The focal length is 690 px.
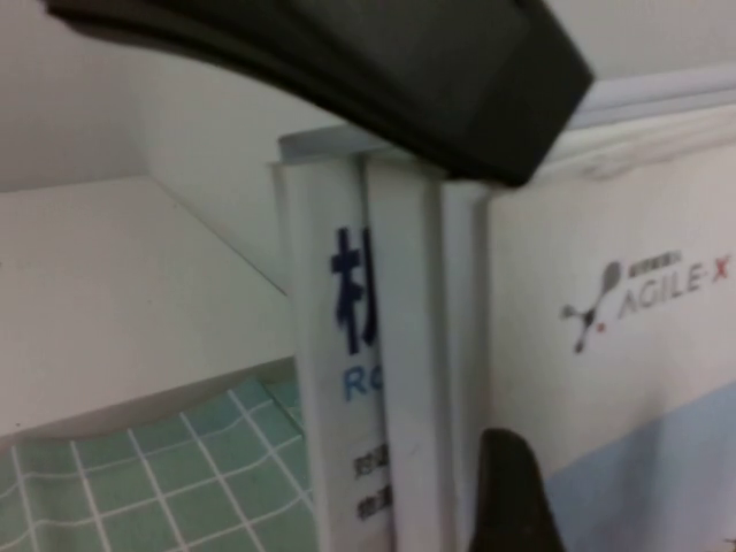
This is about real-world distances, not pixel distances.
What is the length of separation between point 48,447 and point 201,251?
399mm

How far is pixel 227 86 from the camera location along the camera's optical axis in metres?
0.92

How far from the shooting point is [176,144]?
3.600 feet

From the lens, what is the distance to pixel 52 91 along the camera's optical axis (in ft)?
3.74

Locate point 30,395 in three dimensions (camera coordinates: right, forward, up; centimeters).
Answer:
(-29.5, 63.0, -10.0)

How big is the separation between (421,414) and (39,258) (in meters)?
0.88

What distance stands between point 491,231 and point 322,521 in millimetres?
79

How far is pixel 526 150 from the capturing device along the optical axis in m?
0.10

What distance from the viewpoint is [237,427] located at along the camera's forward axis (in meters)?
0.60

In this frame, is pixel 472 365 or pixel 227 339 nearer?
pixel 472 365

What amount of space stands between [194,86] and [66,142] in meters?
0.32

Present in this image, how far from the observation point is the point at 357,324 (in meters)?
0.14

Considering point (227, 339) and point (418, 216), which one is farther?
point (227, 339)

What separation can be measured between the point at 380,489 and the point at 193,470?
42.2 cm

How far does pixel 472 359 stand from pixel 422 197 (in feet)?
0.10

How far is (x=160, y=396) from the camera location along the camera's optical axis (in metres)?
0.64

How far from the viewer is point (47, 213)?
1054mm

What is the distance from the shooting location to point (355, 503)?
0.16 meters

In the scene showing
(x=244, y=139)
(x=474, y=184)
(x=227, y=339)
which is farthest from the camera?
(x=244, y=139)

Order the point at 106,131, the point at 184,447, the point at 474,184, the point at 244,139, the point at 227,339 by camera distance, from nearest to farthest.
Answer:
the point at 474,184 → the point at 184,447 → the point at 227,339 → the point at 244,139 → the point at 106,131

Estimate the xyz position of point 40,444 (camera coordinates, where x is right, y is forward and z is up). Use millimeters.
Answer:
(-261, 576, -132)

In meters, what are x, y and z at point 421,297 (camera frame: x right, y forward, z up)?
(0.012, 0.131, -0.002)

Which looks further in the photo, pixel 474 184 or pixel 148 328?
pixel 148 328
